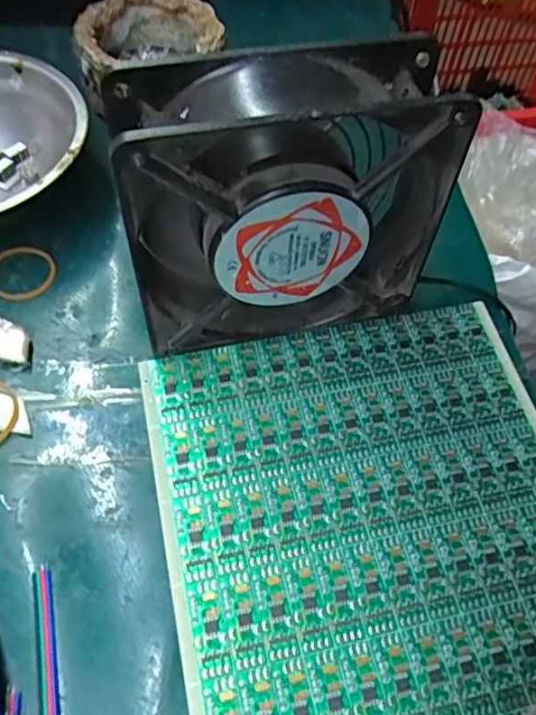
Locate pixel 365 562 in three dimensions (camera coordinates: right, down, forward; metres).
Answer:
(0.037, 0.078, 0.231)

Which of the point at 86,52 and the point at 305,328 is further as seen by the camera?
the point at 86,52

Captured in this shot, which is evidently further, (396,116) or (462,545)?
(462,545)

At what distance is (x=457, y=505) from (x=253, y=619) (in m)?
0.093

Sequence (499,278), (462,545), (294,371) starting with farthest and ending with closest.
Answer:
1. (499,278)
2. (294,371)
3. (462,545)

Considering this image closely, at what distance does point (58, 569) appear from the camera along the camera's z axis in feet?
0.734

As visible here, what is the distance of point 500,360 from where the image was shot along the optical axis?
28.1 cm

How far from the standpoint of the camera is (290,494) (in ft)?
0.798

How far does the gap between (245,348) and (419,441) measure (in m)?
0.086

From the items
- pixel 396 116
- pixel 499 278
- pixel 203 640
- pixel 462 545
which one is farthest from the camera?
pixel 499 278

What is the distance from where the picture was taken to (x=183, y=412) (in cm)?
25.9

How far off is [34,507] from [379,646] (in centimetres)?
13.8

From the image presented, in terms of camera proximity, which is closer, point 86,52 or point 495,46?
point 86,52

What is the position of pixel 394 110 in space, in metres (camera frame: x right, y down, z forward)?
(0.040, -0.077, 0.190)

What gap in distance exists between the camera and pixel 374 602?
22.3cm

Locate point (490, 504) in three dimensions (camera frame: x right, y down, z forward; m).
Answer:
(0.090, 0.059, 0.246)

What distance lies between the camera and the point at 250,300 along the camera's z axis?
25.2cm

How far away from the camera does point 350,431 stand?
0.847 feet

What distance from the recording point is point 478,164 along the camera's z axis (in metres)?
0.858

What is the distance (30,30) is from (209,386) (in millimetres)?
301

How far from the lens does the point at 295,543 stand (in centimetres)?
23.3

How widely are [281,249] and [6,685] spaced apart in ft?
0.585

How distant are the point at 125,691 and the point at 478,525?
14.4cm
